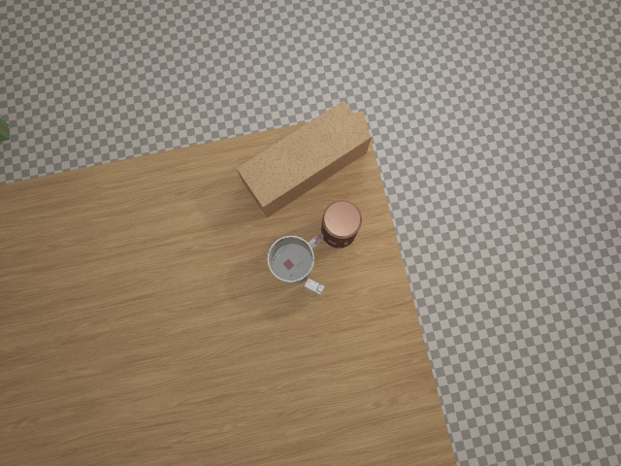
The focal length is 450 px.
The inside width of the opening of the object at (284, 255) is 8.4cm.
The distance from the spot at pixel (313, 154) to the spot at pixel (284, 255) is 21.4cm.
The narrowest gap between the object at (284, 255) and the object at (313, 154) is 6.8cm.
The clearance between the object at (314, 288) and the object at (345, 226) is 8.7cm.
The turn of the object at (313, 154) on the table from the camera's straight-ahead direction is 56°.
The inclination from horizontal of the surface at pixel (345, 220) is 0°.
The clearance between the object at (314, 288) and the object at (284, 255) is 0.6cm.
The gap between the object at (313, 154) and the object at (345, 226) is 7.1cm.
